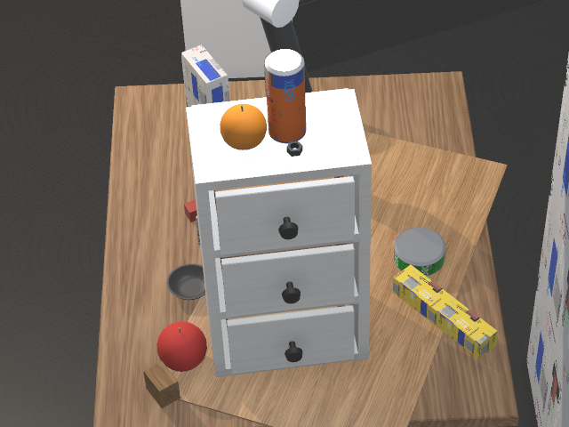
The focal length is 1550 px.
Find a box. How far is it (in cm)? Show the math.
Pixel: (444, 311)
Edges: (397, 275), (491, 348)
Size in the image = sqrt((491 - 397)**2 + (348 - 275)**2) = 119 px
Physical size ~ 19.4 cm
Distance from the camera = focal length * physical size / size in the image = 1550 * 19.4 / 119 = 252.7 cm
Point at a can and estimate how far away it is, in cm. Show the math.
Pixel: (420, 250)
Edges: (394, 251), (444, 251)
Size in the image = 444 - 394 = 50 px
Physical size ~ 8.3 cm
Distance from the camera = focal length * physical size / size in the image = 1550 * 8.3 / 50 = 257.3 cm
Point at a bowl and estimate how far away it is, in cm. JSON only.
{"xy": [187, 282], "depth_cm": 255.7}
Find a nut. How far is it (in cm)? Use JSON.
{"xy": [294, 146], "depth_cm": 214.7}
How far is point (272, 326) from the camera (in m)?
2.336
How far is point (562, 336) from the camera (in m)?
3.089
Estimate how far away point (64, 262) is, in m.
3.824
